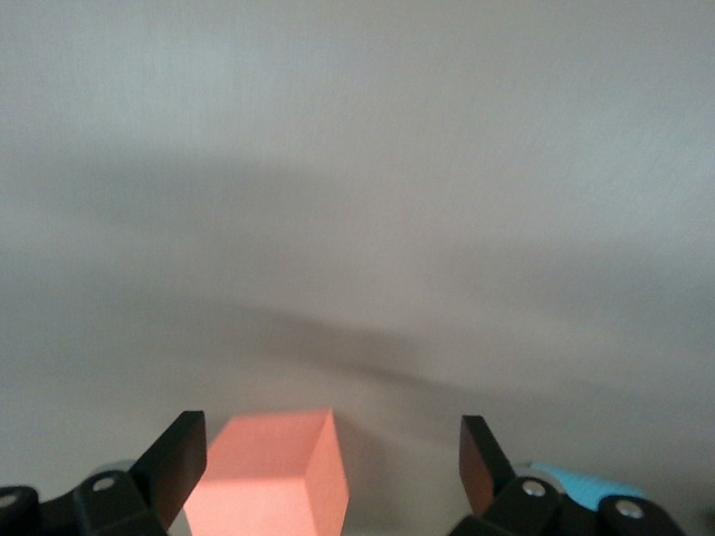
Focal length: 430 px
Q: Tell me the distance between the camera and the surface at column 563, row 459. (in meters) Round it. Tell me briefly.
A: Looks like 0.23 metres.
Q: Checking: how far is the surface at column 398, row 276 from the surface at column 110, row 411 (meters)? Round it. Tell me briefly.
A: Approximately 0.20 metres.
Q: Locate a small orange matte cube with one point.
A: column 268, row 475
